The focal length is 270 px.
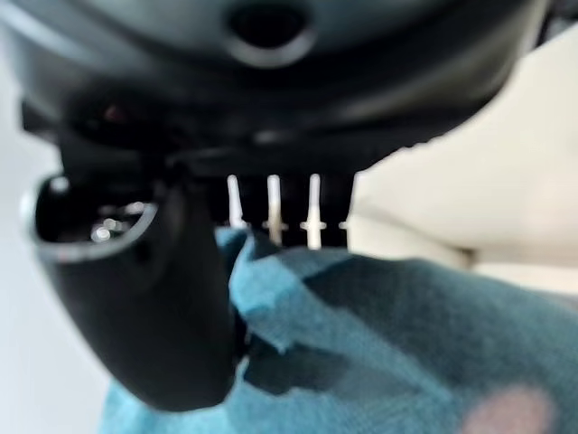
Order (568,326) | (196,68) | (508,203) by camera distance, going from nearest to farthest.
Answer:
(196,68) < (568,326) < (508,203)

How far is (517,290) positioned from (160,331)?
12.7cm

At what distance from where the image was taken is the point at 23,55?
0.045 m

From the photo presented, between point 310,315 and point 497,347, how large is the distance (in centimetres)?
6.4

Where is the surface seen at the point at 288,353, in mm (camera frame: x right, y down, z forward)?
(0, 45, 96)

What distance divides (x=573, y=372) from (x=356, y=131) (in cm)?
10.5

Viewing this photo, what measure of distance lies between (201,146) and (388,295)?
82 mm

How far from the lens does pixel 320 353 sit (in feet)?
0.318

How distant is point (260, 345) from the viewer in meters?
0.095

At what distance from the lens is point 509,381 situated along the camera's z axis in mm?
88

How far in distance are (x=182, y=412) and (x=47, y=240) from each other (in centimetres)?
6.7

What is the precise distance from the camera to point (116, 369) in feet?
0.260

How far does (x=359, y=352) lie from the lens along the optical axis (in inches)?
3.69

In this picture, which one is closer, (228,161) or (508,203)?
(228,161)

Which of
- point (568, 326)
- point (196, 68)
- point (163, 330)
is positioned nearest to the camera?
point (196, 68)

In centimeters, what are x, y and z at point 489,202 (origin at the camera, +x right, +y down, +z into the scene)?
(31.1, -3.8, 42.0)

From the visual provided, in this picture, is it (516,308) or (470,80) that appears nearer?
(470,80)

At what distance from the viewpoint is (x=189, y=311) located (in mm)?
72

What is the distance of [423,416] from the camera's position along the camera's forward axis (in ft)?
0.290

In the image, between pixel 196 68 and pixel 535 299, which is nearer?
pixel 196 68

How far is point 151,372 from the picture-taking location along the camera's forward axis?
0.077 metres

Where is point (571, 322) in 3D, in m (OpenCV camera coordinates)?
(0.098, 0.033, 0.093)

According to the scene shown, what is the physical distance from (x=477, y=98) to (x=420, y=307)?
0.071m
